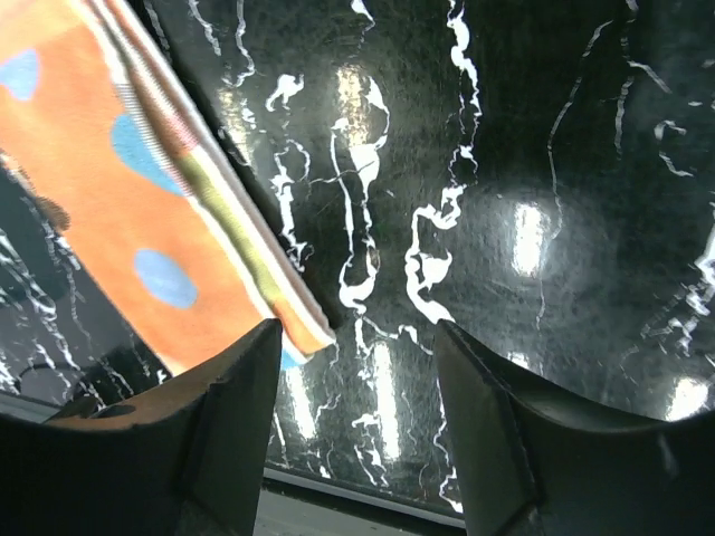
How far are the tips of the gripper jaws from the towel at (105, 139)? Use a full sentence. The straight-line distance between the gripper tips and the towel is 169mm.
